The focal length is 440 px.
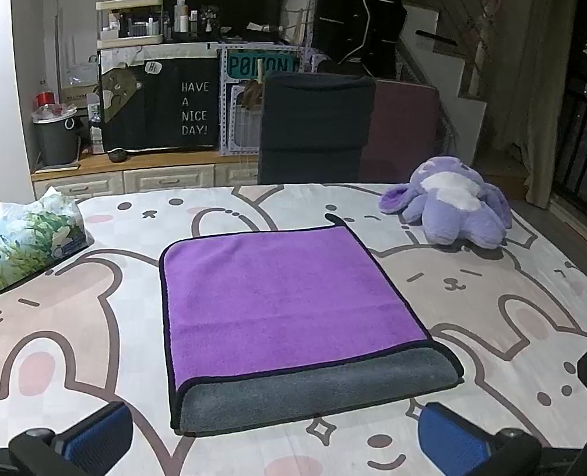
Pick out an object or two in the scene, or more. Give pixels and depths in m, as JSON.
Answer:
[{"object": "dark chair", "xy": [317, 128], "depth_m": 1.411}, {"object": "bunny-print cloth", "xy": [14, 346], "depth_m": 0.407}, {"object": "folded purple towel", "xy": [288, 299], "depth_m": 0.519}, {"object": "tissue pack", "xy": [23, 241], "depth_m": 0.487}, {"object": "purple plush toy", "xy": [452, 209], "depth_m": 0.663}]

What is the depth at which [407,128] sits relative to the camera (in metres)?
2.167

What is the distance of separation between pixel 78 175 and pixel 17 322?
188.2 cm

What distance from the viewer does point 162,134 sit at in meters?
2.207

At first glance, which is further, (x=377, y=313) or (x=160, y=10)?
(x=160, y=10)

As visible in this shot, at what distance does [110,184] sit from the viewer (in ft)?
7.114

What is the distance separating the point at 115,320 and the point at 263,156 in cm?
102.0

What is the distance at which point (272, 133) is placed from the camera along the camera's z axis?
4.484 feet

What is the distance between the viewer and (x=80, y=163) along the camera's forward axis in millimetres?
2133

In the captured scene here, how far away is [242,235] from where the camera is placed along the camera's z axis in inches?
24.88

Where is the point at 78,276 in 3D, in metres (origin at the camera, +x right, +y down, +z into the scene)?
(-0.285, 0.044, 0.528)

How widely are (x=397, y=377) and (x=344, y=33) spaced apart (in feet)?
6.521

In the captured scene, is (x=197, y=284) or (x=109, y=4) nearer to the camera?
(x=197, y=284)

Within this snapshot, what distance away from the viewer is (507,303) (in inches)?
22.30

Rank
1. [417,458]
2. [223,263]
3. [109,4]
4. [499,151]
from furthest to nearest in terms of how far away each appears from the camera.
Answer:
[499,151], [109,4], [223,263], [417,458]

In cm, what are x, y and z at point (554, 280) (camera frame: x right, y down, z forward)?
(43.8, 5.6, 63.6)

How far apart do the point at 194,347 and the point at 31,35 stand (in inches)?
89.07

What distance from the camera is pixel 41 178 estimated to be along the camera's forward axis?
203.1 centimetres
